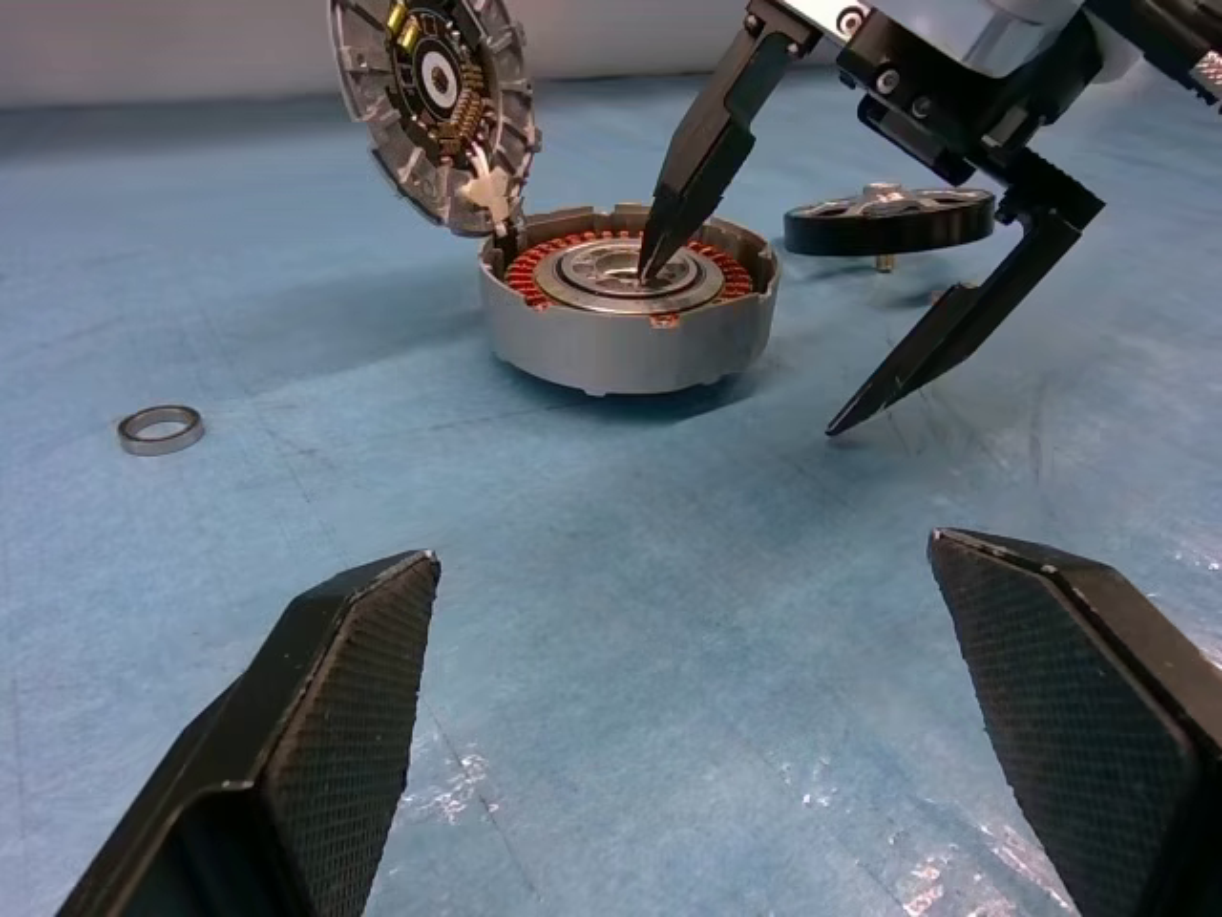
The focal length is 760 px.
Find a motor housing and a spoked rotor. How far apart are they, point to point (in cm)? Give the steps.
Motor housing: at (629, 308), depth ≈ 21.1 cm
Spoked rotor: at (894, 218), depth ≈ 28.5 cm
Offset in the image plane ≈ 11.4 cm
Depth offset = 28.5 − 21.1 = 7.4 cm
Straight-line distance = √(offset in the image plane² + depth offset²) = √(11.4² + 7.4²) = 13.6 cm
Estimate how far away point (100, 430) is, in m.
0.199
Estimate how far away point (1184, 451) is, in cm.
22.6
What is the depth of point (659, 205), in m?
0.209
